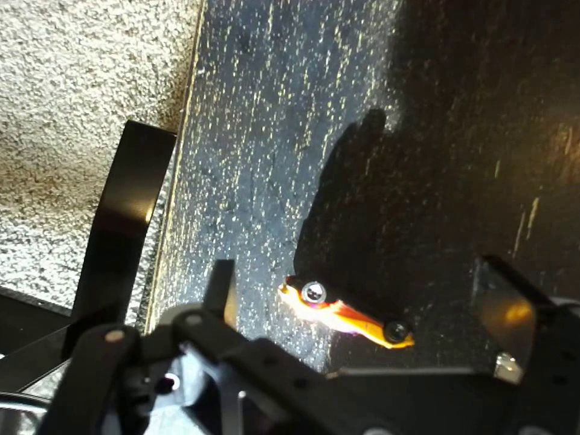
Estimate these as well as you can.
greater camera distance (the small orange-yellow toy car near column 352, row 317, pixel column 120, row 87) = pixel column 120, row 87
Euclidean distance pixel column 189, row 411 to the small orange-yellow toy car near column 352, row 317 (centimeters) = 14.7
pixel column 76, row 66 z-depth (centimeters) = 67.0
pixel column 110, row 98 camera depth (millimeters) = 669
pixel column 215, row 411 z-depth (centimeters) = 10.7
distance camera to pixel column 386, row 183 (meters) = 0.246
